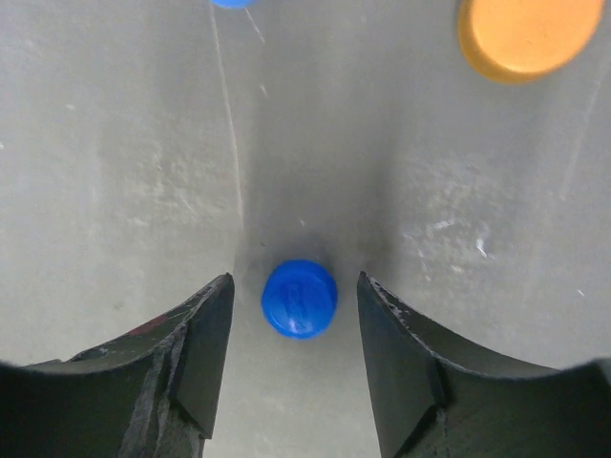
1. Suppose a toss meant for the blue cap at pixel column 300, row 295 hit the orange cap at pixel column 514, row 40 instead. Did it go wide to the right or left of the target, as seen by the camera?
Right
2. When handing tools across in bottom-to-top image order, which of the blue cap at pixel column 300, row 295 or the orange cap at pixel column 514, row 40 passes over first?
The blue cap
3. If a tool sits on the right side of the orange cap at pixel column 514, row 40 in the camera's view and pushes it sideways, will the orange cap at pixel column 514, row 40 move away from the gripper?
No
